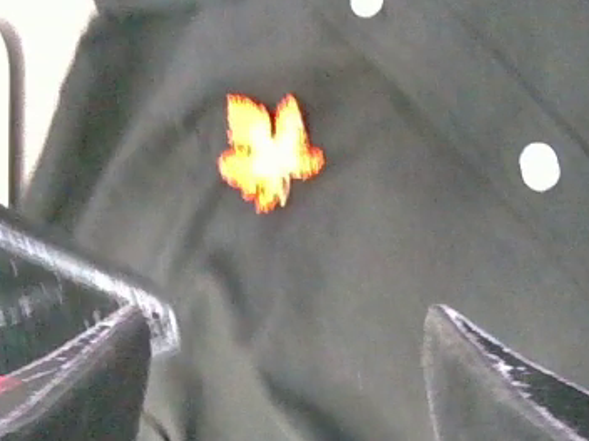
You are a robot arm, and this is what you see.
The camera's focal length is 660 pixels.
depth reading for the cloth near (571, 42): 20.6 cm
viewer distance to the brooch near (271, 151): 26.8 cm
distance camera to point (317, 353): 25.6 cm
